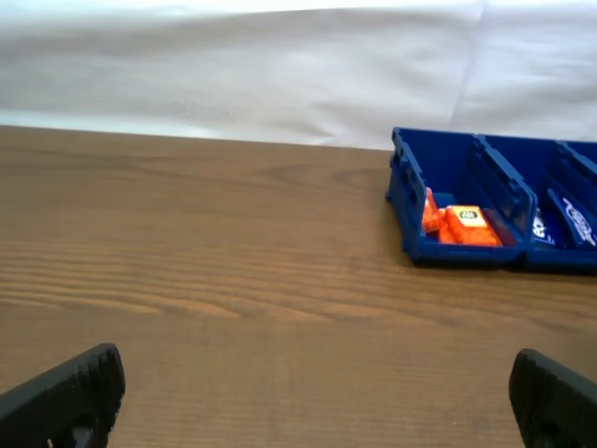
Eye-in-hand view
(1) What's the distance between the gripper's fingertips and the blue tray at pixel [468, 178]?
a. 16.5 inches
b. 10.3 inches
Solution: a. 16.5 inches
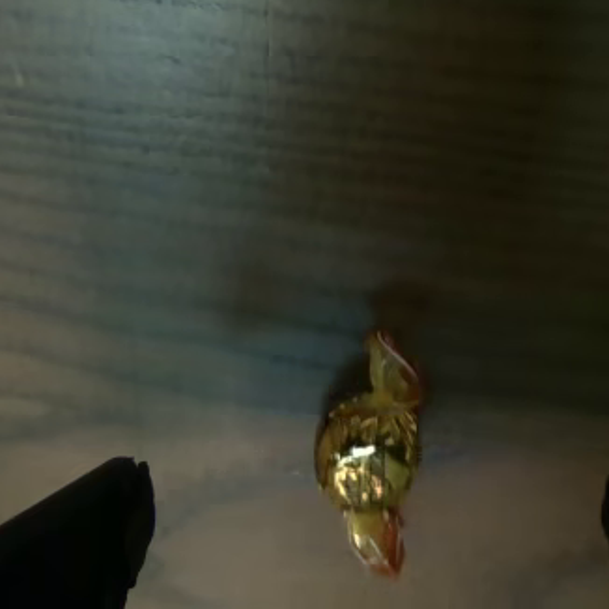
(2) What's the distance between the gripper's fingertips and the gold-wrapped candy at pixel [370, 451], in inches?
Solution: 0.6 inches
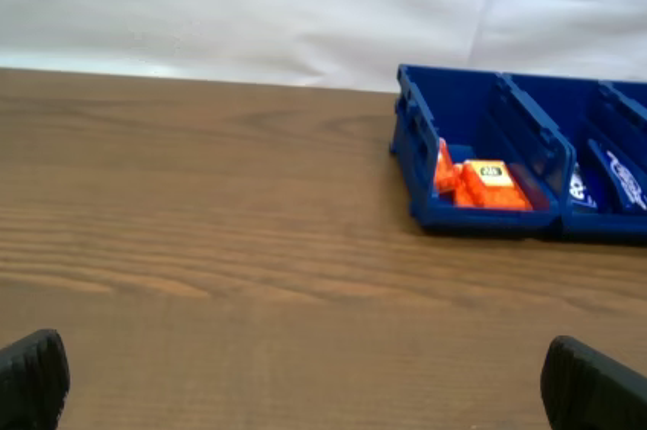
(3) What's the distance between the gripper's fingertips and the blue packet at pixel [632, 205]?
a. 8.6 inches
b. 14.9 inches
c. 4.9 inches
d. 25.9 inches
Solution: b. 14.9 inches
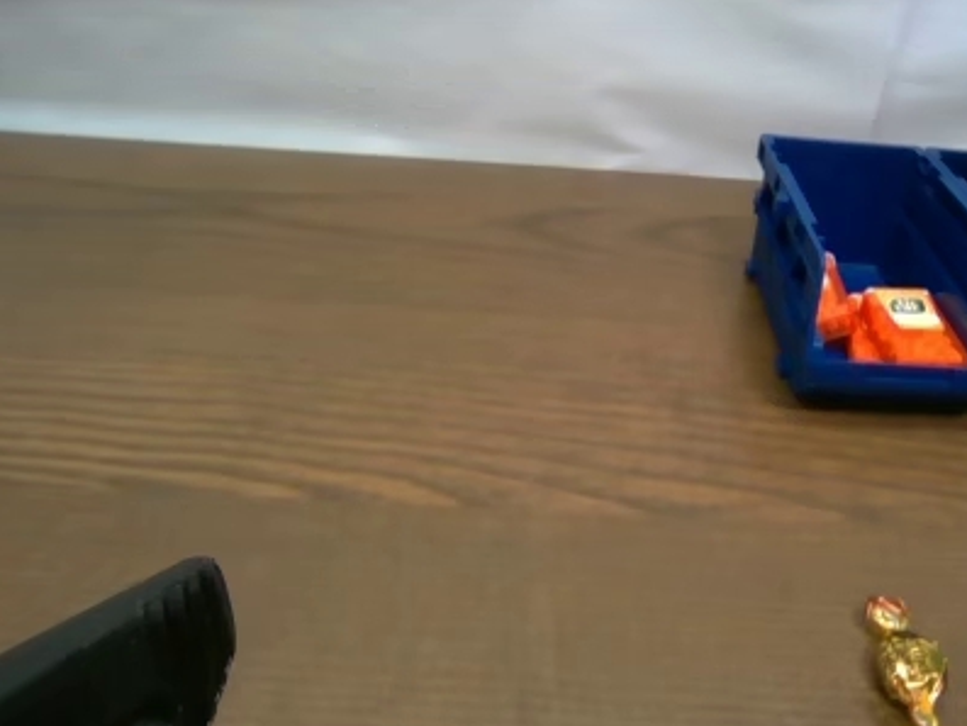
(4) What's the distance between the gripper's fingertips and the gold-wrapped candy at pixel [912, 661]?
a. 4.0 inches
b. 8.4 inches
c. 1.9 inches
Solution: b. 8.4 inches
